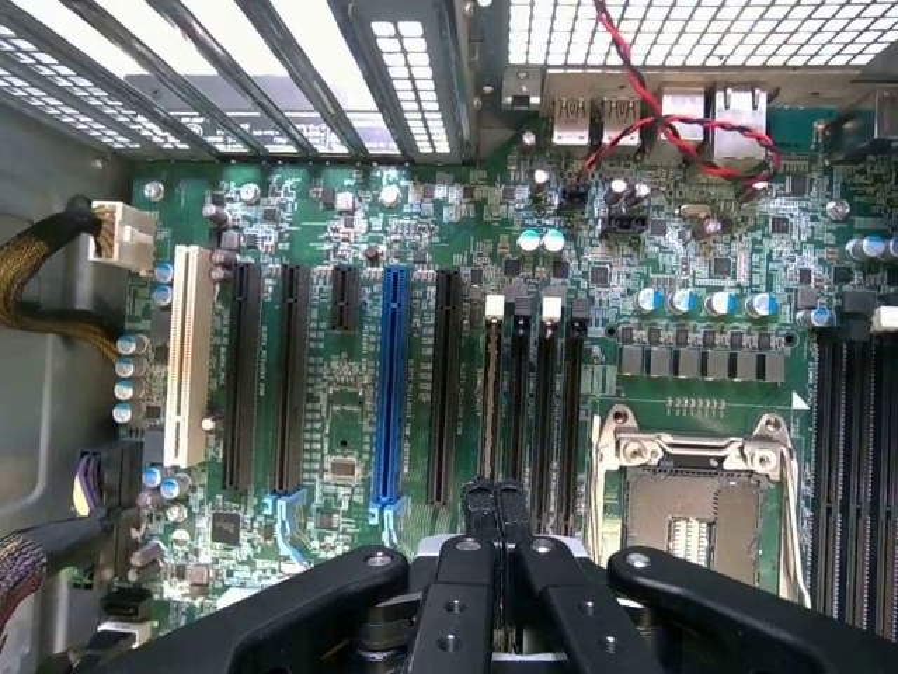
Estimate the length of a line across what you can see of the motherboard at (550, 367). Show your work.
Actual size ≈ 27.2 cm
Opposite edges: (116, 387), (817, 355)
Size in pixels = √((817 − 116)² + (387 − 355)²) = 702 px
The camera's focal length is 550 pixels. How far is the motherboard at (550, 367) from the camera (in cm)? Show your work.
Distance = focal length × actual size / size in pixels = 550 × 27.2 / 702 = 21.3 cm
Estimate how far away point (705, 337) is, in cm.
20.8
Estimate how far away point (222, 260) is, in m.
0.214
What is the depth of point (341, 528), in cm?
22.0
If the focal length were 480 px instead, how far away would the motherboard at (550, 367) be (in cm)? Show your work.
Distance = focal length × actual size / size in pixels = 480 × 27.2 / 702 = 18.6 cm
